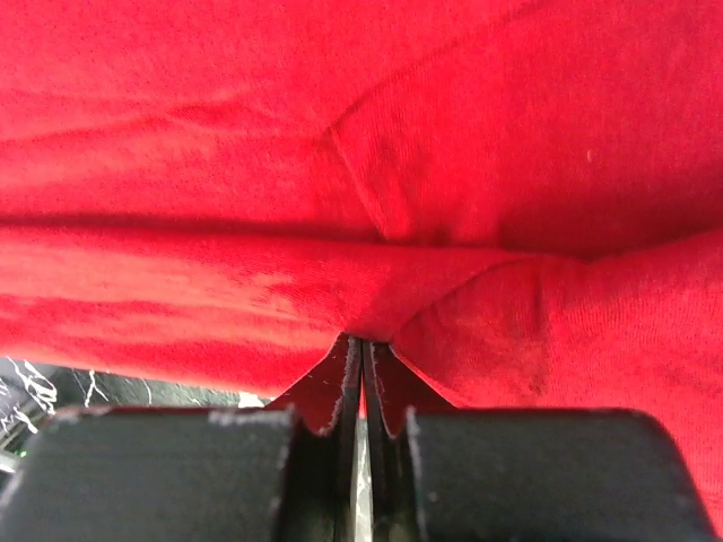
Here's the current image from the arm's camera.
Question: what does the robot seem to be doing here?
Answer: handling or folding fabric

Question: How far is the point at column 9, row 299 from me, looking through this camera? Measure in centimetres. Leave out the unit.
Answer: 20.0

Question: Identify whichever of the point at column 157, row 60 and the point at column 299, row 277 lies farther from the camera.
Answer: point at column 299, row 277

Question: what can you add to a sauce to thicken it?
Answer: a cornstarch slurry

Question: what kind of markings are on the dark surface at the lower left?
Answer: white squiggly streaks

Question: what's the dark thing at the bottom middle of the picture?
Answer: it's the gripper, with its two fingers close together.

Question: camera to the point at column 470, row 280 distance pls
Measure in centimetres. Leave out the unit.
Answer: 12.0

